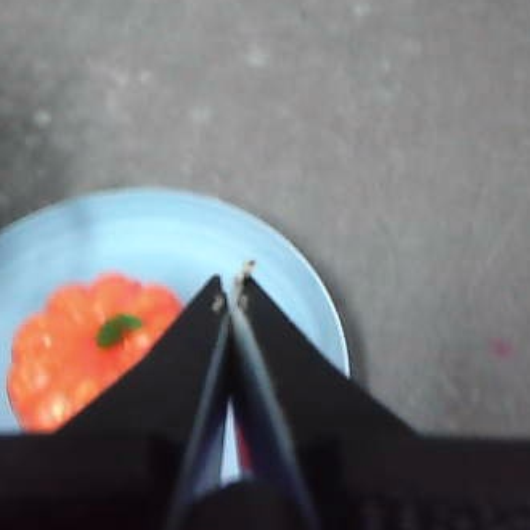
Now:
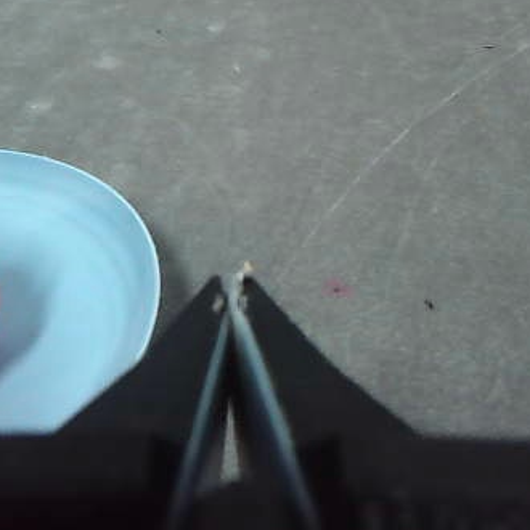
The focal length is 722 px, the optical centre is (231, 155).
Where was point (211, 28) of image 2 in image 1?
[356, 9]
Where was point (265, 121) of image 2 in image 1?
[420, 138]
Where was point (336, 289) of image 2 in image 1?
[500, 349]
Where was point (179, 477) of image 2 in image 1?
on the gripper
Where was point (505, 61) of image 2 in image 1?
out of view
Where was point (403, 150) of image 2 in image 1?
out of view
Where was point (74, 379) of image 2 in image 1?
hidden
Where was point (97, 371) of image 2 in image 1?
hidden
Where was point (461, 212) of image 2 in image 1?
out of view
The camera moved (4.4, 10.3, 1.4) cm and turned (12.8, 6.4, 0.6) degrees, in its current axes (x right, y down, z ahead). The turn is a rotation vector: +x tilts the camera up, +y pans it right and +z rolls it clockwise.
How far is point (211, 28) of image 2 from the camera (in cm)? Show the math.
Same point in image 1: (356, 9)
Lens distortion: small
With the camera's turn undone = (356, 9) rotated by (-12.8, -6.4, -0.6) degrees = (272, 172)
Parallax in y = 172 - 28 = 144 px
Pixels from centre = 172 - 155 = 17 px
Depth = (focal length * move down - pixels from centre * move ahead) / parallax = (722 * 10.3 - 17 * 1.4) / 144 = (7436.6 - 23.8) / 144 = 7412.8 / 144 = 51.5 cm
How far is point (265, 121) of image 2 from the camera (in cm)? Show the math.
Same point in image 1: (420, 138)
Lens distortion: small
With the camera's turn undone = (420, 138) rotated by (-12.8, -6.4, -0.6) degrees = (339, 298)
Parallax in y = 298 - 121 = 177 px
Pixels from centre = 298 - 155 = 143 px
Depth = (focal length * move down - pixels from centre * move ahead) / parallax = (722 * 10.3 - 143 * 1.4) / 177 = (7436.6 - 200.2) / 177 = 7236.4 / 177 = 40.9 cm
